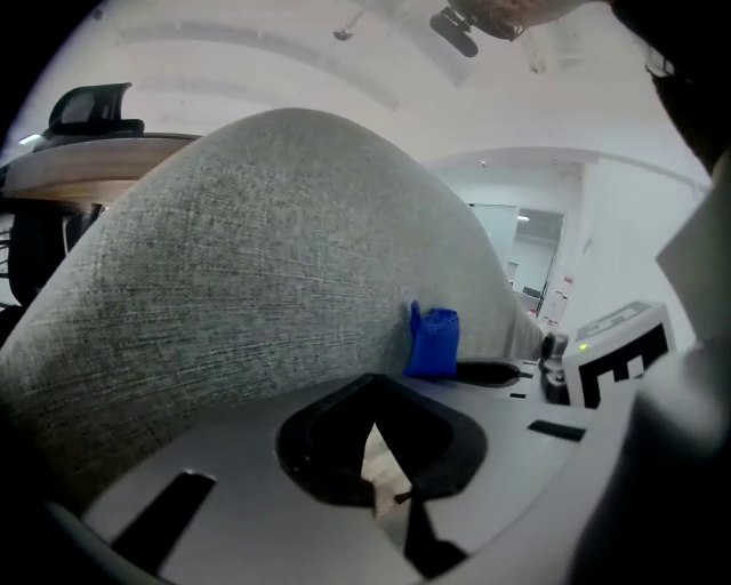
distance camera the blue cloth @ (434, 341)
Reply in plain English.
The distance from the camera to the blue cloth @ (434, 341) is 13.2 centimetres.
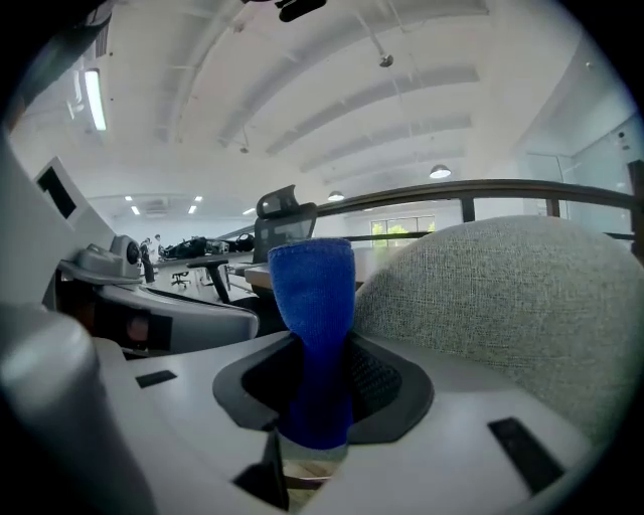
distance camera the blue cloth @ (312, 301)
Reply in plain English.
The distance from the camera to the blue cloth @ (312, 301) is 8.5 centimetres.
